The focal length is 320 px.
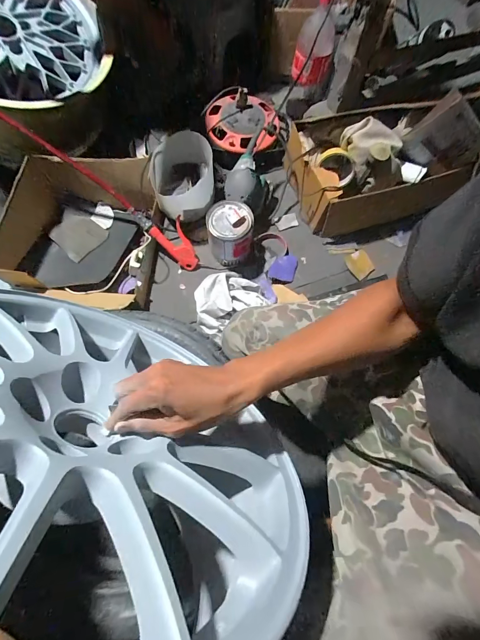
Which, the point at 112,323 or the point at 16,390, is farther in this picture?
the point at 112,323

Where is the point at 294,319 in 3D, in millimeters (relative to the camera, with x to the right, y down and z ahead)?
(85, -2, 512)

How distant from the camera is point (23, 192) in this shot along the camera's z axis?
754mm

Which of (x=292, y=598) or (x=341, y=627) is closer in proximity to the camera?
(x=292, y=598)

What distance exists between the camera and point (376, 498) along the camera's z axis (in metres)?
0.408

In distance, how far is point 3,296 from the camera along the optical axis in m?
0.442

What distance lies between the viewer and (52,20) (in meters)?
0.730

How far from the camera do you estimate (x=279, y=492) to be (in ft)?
1.221

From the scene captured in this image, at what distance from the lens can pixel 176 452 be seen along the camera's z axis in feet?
1.174

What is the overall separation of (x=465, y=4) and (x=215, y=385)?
159.6 cm

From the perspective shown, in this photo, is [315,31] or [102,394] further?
[315,31]

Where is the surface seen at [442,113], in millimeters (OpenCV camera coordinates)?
(413, -422, 647)

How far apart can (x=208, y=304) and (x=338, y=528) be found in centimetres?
46.0

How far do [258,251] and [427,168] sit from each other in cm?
43.4

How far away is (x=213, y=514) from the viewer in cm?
30.0

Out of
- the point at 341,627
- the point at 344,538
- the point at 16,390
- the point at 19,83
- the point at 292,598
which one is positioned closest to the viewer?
the point at 292,598

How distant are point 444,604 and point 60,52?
3.767 ft

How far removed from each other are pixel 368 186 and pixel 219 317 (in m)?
0.458

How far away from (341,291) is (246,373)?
525 millimetres

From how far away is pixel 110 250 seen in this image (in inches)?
31.02

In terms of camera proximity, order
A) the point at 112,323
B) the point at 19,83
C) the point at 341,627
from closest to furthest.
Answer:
the point at 341,627 → the point at 112,323 → the point at 19,83

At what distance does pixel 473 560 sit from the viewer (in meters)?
0.303

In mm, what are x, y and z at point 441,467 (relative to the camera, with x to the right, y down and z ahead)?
(220, 160, 374)
